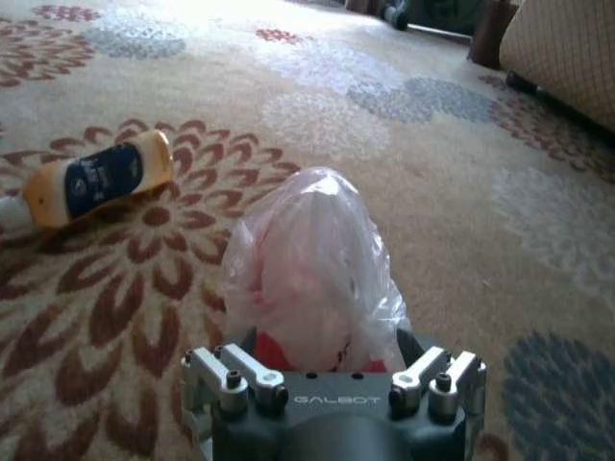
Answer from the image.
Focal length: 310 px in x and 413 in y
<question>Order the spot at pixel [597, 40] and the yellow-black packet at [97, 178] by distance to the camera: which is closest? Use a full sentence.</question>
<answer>Of the spot at pixel [597, 40] and the yellow-black packet at [97, 178], the shallower in depth is the yellow-black packet at [97, 178].</answer>
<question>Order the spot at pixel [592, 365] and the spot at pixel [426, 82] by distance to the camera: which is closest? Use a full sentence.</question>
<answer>Of the spot at pixel [592, 365] and the spot at pixel [426, 82], the shallower in depth is the spot at pixel [592, 365].</answer>
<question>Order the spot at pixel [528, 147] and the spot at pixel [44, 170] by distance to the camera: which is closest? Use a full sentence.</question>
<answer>Of the spot at pixel [528, 147] and the spot at pixel [44, 170], the shallower in depth is the spot at pixel [44, 170].</answer>
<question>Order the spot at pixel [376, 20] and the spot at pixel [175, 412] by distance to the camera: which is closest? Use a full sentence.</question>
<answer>Of the spot at pixel [376, 20] and the spot at pixel [175, 412], the shallower in depth is the spot at pixel [175, 412].</answer>
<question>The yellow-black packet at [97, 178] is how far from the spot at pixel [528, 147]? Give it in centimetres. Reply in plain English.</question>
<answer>Straight-line distance, the spot at pixel [528, 147] to the yellow-black packet at [97, 178]: 100.9cm.</answer>
